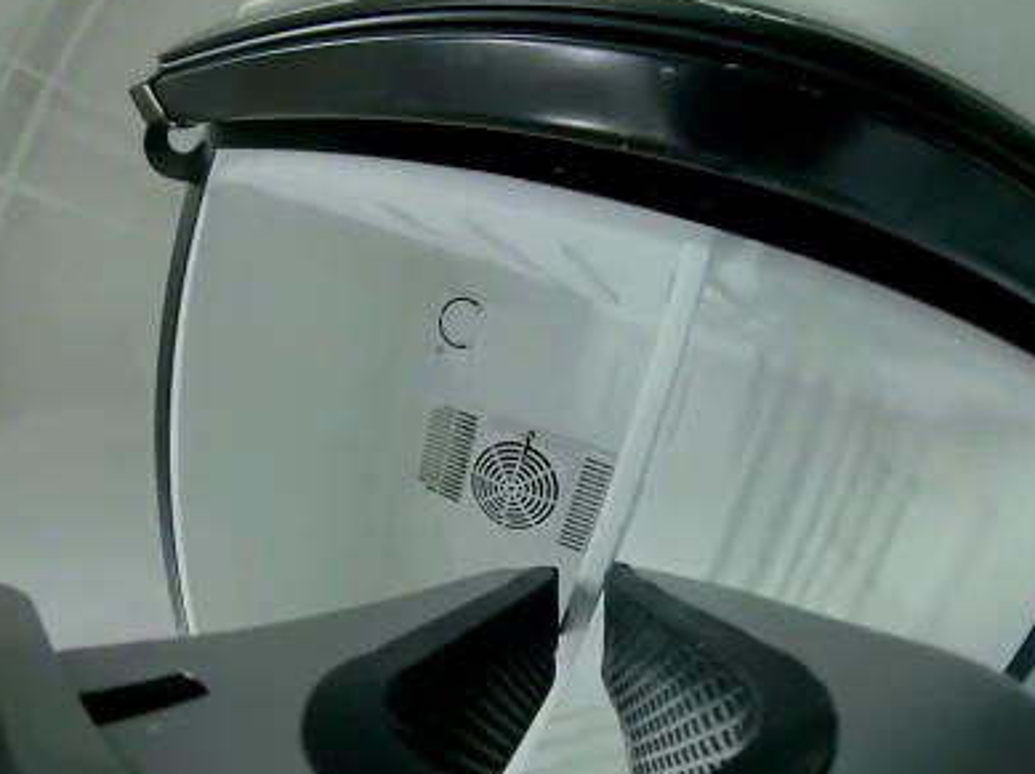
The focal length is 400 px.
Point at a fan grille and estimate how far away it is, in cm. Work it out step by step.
Pixel: (514, 488)
Edges: (488, 451), (543, 519)
Size in pixels = √((543 − 488)² + (519 − 451)²) = 87 px
Real size ≈ 7.8 cm
Depth = focal length × real size ÷ size in pixels = 400 × 7.8 ÷ 87 = 35.9 cm
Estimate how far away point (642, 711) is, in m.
0.081
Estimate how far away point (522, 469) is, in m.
0.342
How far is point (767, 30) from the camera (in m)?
0.061
